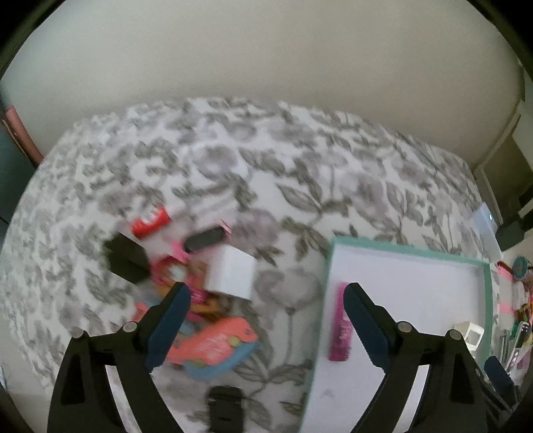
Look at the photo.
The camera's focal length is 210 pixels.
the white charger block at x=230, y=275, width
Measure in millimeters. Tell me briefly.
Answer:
45 mm, roughly.
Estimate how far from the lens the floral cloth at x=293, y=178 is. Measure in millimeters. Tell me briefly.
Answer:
Somewhere near 267 mm.
